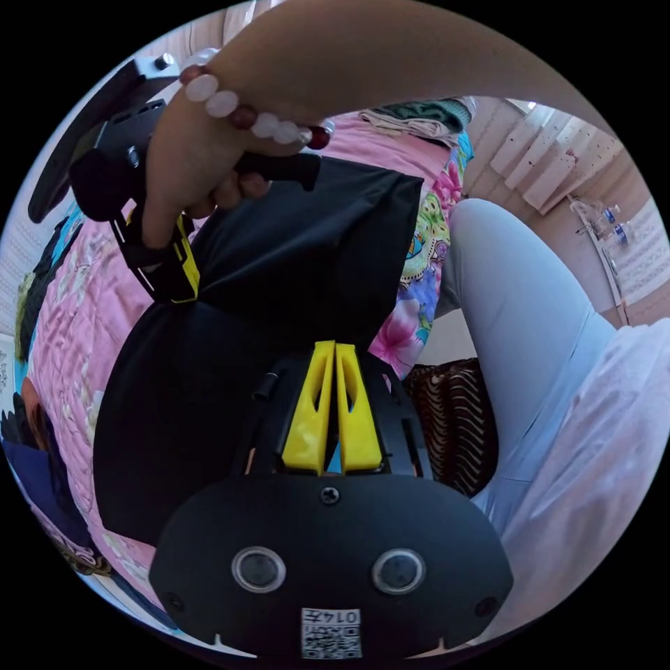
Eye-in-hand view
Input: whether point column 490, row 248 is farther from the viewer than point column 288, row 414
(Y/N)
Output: Y.
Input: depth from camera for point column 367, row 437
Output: Approx. 6.8 cm.
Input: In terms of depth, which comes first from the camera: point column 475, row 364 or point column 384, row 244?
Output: Point column 384, row 244.
